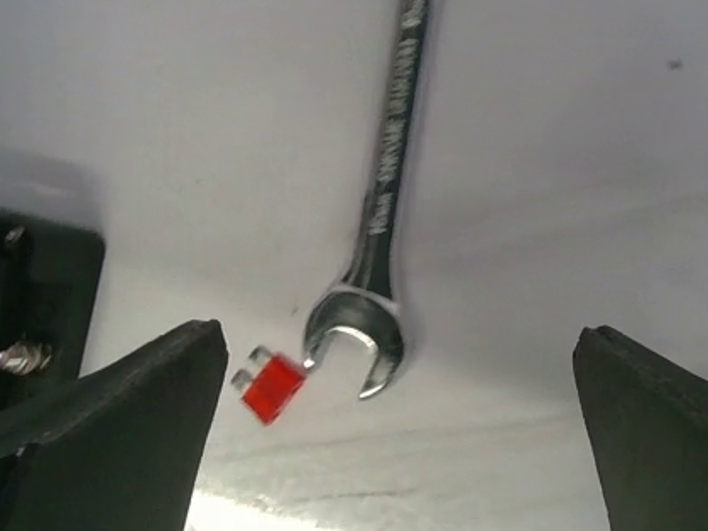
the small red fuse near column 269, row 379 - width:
1.8 cm
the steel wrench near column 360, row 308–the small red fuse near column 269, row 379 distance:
3.8 cm
